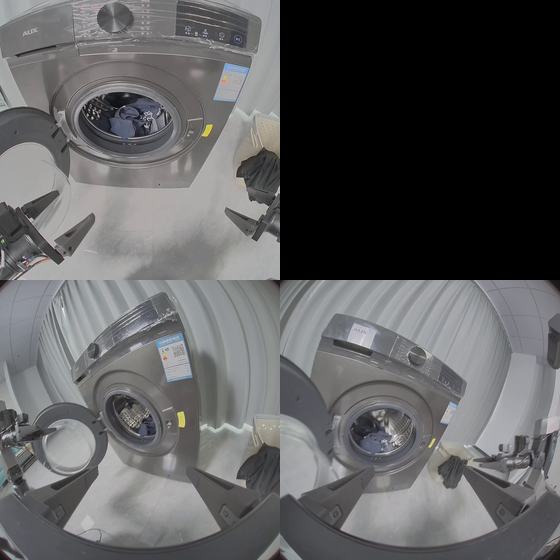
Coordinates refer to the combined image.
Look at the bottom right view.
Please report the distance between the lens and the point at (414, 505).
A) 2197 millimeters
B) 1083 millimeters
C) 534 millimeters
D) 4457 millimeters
C

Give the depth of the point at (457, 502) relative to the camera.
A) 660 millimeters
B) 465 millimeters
A

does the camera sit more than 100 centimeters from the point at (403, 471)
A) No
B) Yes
A

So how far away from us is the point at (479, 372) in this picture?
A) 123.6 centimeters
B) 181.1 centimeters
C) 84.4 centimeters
A

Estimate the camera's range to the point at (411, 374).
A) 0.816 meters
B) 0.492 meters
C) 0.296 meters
C

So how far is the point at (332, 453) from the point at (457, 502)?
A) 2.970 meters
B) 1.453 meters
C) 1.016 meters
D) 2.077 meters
C

